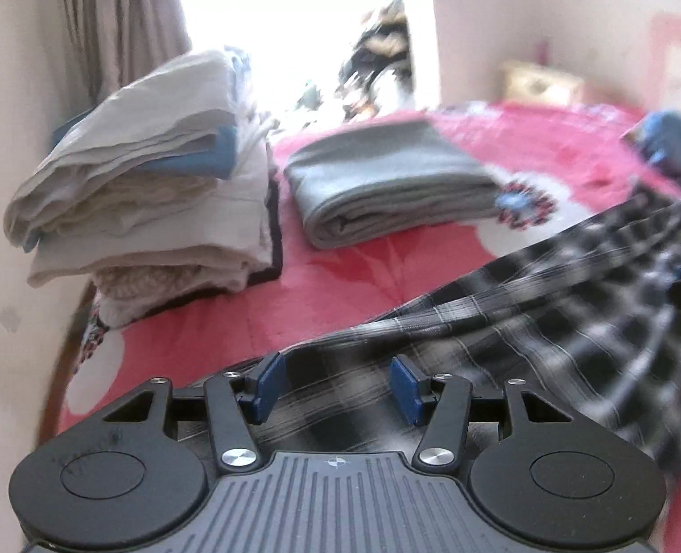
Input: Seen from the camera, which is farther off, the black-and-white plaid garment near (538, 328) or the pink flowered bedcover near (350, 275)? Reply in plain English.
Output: The pink flowered bedcover is the more distant one.
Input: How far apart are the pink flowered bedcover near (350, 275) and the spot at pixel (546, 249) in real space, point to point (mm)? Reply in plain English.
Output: I'd say 205 millimetres.
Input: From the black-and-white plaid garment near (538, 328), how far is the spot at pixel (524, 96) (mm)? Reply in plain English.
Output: I get 1680 millimetres.
